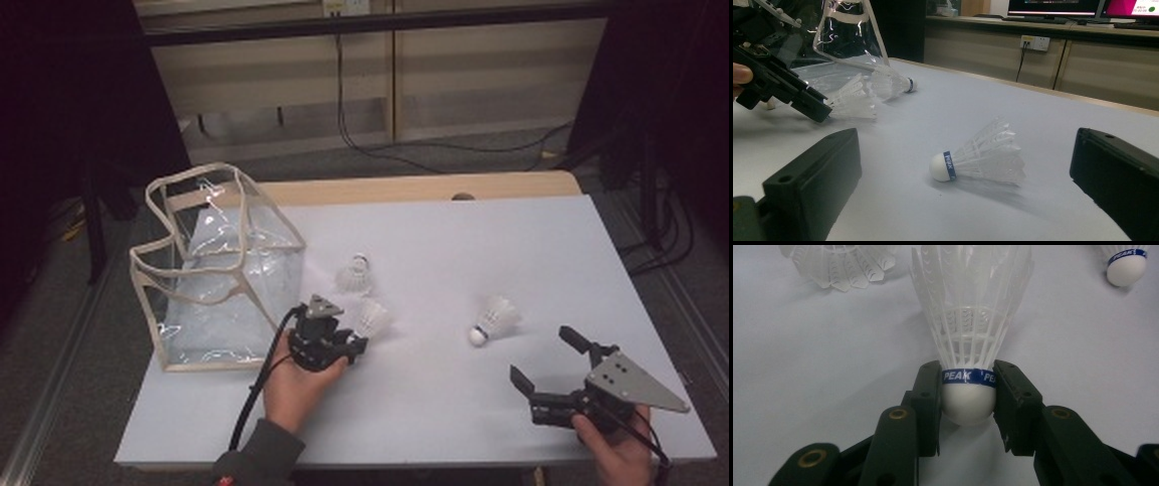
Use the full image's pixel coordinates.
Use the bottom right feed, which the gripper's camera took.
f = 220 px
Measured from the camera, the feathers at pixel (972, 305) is 8 centimeters away.
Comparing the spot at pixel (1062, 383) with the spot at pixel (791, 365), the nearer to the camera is the spot at pixel (791, 365).
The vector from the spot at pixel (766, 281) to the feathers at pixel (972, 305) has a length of 13 centimeters.
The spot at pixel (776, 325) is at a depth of 12 centimeters.
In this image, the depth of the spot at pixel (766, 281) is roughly 13 centimeters.
